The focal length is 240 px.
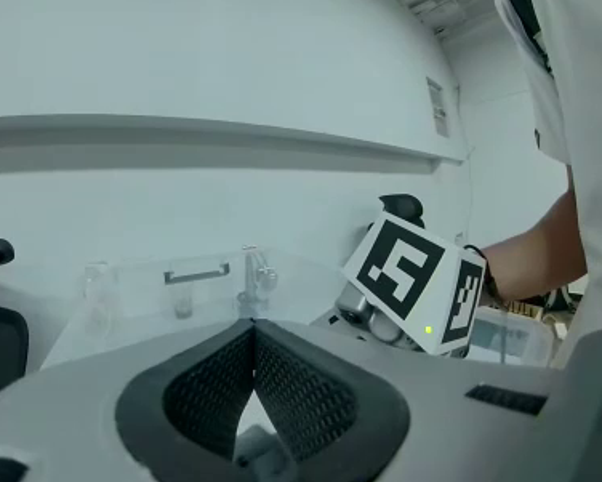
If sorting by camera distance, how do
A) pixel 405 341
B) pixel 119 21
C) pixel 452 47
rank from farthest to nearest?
pixel 452 47
pixel 119 21
pixel 405 341

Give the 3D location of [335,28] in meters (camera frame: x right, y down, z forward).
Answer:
(0.257, -1.188, 1.097)

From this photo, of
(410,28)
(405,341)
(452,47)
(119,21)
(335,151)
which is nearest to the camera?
(405,341)

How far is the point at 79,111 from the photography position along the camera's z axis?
18.35 inches

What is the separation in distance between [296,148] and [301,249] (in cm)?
50.9

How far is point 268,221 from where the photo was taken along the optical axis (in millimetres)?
1105

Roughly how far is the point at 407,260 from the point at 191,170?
0.902m

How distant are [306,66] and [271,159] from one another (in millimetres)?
486

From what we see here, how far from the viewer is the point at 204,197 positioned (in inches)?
35.66

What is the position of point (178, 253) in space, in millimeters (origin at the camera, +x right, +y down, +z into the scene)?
(-469, 60, 867)

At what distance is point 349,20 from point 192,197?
57.18 inches

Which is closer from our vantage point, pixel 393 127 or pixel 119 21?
pixel 119 21

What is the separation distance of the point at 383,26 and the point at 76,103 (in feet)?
6.607

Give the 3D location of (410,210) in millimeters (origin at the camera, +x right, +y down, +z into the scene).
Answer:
(654, -167, 1430)

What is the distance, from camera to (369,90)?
4.219 ft

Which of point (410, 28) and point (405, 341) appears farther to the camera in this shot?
point (410, 28)

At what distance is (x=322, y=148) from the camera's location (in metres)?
1.268

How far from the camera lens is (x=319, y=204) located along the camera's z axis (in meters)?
1.287

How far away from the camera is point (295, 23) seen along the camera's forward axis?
925 mm

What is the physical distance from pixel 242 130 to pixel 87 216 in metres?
0.690

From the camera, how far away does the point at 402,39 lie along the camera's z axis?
5.198 feet

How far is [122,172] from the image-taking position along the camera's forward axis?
2.284ft

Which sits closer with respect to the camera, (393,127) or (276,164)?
(276,164)
